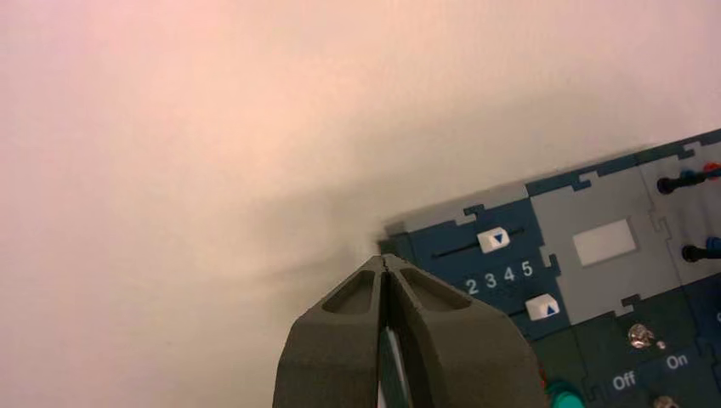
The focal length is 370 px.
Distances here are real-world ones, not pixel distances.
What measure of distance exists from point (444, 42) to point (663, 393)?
0.354 meters

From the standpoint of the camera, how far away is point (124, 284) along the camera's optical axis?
315mm

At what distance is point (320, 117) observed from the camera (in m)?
0.353

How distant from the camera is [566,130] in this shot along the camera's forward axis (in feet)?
1.248

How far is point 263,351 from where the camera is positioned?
32.0 cm

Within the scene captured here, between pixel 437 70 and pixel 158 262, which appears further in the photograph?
pixel 437 70

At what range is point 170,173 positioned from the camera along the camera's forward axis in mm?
331

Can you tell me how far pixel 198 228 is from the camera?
32.8 centimetres

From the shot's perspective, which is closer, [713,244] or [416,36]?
[713,244]

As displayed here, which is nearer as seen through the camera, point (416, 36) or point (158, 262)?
point (158, 262)

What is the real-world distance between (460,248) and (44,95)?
0.383m

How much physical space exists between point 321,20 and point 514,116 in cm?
21.7

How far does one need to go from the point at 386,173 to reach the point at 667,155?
23.0 centimetres

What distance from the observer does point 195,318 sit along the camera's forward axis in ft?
1.042

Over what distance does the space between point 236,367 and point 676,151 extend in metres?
0.406

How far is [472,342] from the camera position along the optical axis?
7.4cm

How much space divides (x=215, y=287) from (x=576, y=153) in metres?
0.377

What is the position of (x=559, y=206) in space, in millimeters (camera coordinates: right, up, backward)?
(151, 1, -277)

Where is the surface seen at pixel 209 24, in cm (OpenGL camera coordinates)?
(-14.5, 17.7, -35.3)

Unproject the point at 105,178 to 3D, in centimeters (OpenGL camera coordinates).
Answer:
(-22.6, 2.6, -32.4)

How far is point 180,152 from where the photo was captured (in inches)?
13.17
